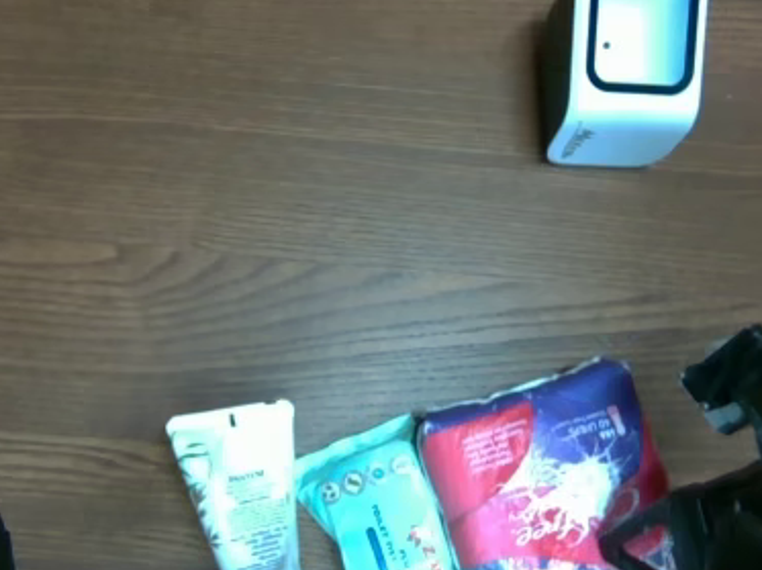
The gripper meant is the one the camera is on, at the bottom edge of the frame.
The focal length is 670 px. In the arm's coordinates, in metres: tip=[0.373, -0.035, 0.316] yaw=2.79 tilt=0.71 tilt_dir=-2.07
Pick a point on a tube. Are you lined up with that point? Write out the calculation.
Tube: at (233, 442)
Going straight down, the gripper lands at: (282, 492)
Offset right in the picture ≈ -0.029 m
Offset up in the picture ≈ 0.028 m
Picture right, in the arm's axes = (cos(yaw), sin(yaw)) = (cos(2.79), sin(2.79)) = (-0.939, 0.344)
Picture up, in the arm's axes = (-sin(yaw), cos(yaw)) = (-0.344, -0.939)
Move = offset right × picture right + offset up × picture up = -0.029 × (-0.939, 0.344) + 0.028 × (-0.344, -0.939) = (0.018, -0.036) m
Goal = tip + move = (0.373, -0.035) + (0.018, -0.036) = (0.391, -0.071) m
Distance to move = √(0.018² + (-0.036)²) = 0.040 m
Lined up (within 0.02 m)? 0.040 ≥ 0.02, so no
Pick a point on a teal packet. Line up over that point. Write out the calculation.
Teal packet: at (366, 493)
Going straight down, the gripper lands at: (282, 492)
Offset right in the picture ≈ 0.048 m
Offset up in the picture ≈ 0.000 m
Picture right, in the arm's axes = (cos(yaw), sin(yaw)) = (cos(2.79), sin(2.79)) = (-0.939, 0.344)
Picture up, in the arm's axes = (-sin(yaw), cos(yaw)) = (-0.344, -0.939)
Move = offset right × picture right + offset up × picture up = 0.048 × (-0.939, 0.344) + 0.000 × (-0.344, -0.939) = (-0.045, 0.017) m
Goal = tip + move = (0.373, -0.035) + (-0.045, 0.017) = (0.328, -0.018) m
Distance to move = √((-0.045)² + 0.017²) = 0.048 m
Lined up before the move (within 0.02 m)? 0.048 ≥ 0.02, so no
